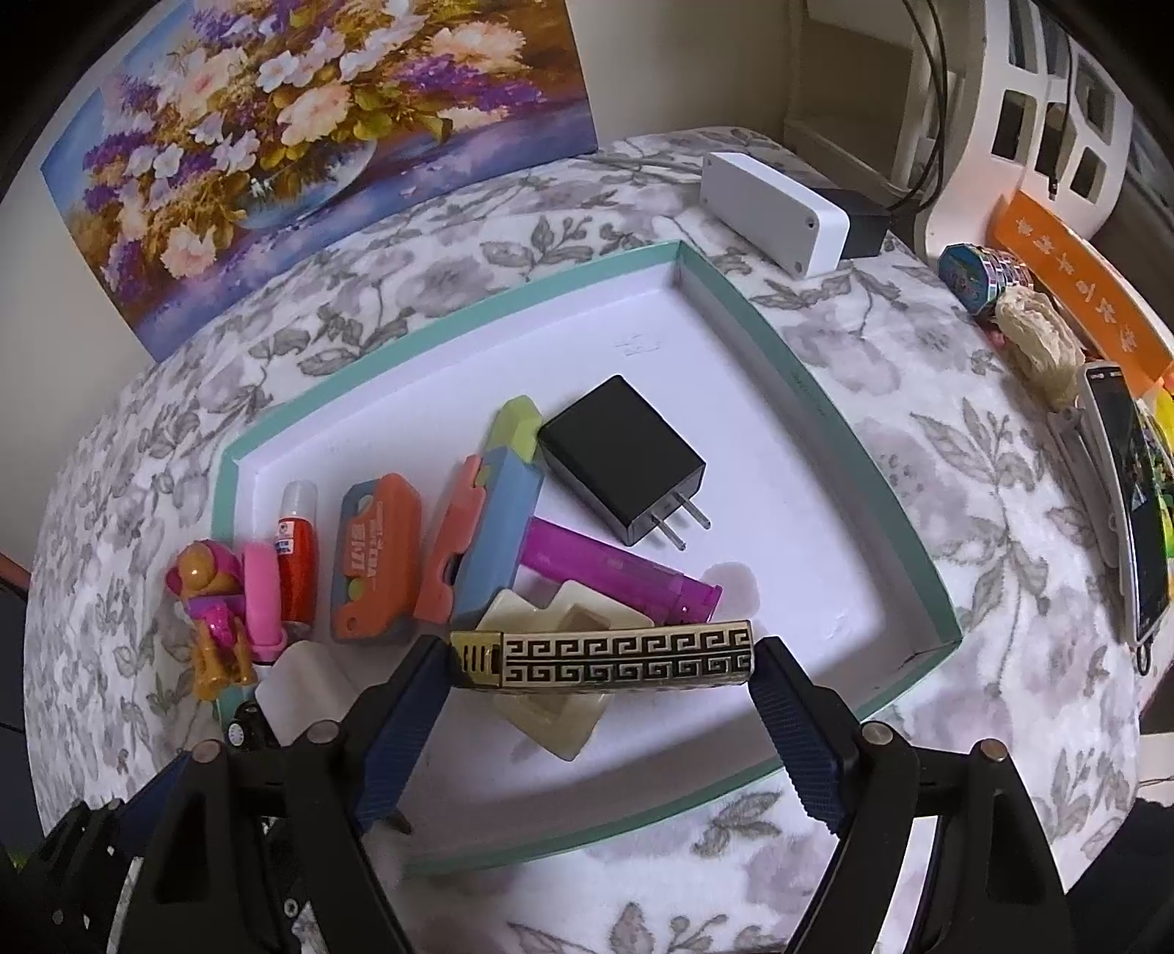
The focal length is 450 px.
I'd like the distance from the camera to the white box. around 21.2 cm
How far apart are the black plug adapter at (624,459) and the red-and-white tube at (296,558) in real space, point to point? around 15.4 cm
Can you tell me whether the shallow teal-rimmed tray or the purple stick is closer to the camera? the purple stick
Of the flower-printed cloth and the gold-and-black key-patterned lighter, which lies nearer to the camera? the gold-and-black key-patterned lighter
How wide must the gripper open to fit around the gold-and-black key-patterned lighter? around 1.6 cm
